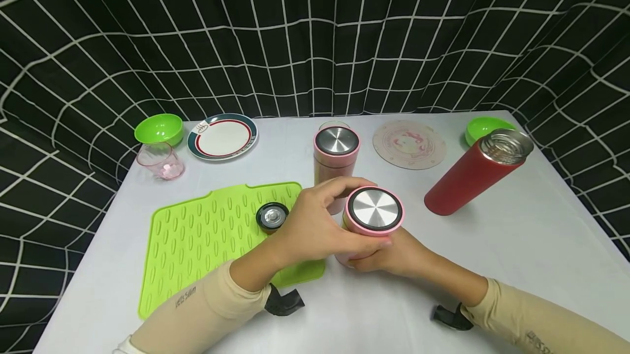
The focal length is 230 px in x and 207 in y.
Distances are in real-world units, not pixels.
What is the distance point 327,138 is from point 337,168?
0.06m

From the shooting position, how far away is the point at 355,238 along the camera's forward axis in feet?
0.81

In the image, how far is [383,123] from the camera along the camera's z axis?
62.5 centimetres

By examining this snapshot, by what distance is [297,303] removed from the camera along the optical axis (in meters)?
0.31

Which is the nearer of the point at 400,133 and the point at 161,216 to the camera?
the point at 161,216

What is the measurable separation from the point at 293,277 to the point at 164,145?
431 millimetres

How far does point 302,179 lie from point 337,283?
0.820ft

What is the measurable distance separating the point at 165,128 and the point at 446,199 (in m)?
0.68

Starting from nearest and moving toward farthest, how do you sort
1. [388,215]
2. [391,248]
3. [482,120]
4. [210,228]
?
[388,215] < [391,248] < [210,228] < [482,120]

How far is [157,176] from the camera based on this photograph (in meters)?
0.55

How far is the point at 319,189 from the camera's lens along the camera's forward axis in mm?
262

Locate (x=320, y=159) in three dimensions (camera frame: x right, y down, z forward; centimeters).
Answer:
(1.6, -2.8, 33.9)

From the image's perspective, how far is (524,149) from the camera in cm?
32.0

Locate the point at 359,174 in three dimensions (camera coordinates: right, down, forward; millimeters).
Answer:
(117, -7, 549)

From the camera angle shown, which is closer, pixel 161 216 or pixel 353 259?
pixel 353 259

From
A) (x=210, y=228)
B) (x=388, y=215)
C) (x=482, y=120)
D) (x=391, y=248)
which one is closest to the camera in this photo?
(x=388, y=215)

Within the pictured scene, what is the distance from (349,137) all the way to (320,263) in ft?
0.83

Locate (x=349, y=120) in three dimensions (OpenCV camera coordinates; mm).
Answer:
(109, -169, 638)

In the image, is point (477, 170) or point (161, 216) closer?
point (477, 170)

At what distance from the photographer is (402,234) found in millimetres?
356

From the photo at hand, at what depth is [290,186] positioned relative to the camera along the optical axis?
52.6 cm

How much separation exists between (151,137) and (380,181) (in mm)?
564

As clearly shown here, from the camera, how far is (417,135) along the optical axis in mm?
599
